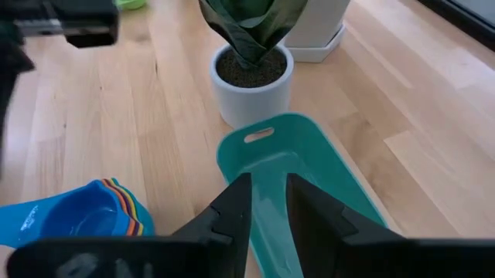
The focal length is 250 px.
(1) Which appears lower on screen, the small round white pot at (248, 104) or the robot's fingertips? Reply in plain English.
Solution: The robot's fingertips are lower in the image.
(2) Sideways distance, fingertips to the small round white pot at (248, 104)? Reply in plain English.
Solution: Looks like 8 mm left.
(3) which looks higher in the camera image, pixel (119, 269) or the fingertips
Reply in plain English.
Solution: In the camera image, the fingertips appear higher than pixel (119, 269).
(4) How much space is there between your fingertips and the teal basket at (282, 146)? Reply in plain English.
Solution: 177 mm.
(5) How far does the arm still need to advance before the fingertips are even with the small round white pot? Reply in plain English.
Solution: Approx. 170 mm.
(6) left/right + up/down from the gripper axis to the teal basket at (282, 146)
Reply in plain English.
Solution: It's 31 mm right and 53 mm down in the gripper's frame.
